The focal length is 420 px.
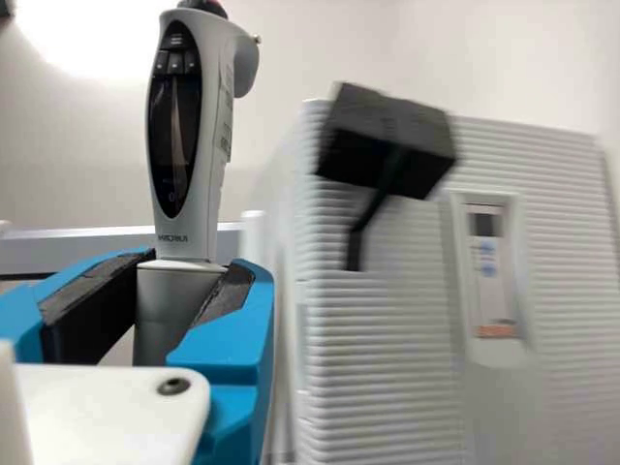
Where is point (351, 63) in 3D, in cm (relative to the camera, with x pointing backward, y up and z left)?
(-121.6, 48.7, -11.9)

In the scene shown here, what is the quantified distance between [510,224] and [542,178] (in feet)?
0.20

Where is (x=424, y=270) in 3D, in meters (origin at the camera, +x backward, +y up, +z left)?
(-0.353, -0.031, -0.096)

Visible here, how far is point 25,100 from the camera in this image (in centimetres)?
116.0

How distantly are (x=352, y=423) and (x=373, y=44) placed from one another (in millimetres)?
1134

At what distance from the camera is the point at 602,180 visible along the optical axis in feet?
1.40

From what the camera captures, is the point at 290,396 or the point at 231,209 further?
the point at 231,209

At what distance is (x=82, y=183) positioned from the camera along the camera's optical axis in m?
1.12

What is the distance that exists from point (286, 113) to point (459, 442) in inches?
40.28

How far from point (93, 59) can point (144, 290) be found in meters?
1.28

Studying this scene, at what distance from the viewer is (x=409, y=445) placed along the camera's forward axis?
0.33 meters

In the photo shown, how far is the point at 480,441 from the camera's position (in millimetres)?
334

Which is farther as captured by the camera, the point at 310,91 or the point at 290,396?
the point at 310,91

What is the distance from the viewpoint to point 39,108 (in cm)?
115.5

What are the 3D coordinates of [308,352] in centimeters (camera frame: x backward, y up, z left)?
(-33.4, -9.4, 0.1)

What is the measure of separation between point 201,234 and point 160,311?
25mm

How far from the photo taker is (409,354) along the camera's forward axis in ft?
1.11

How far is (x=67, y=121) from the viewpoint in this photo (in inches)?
45.20

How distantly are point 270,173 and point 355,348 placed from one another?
0.25 m

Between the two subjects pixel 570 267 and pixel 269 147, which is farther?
pixel 269 147

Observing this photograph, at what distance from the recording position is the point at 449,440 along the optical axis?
1.082 ft
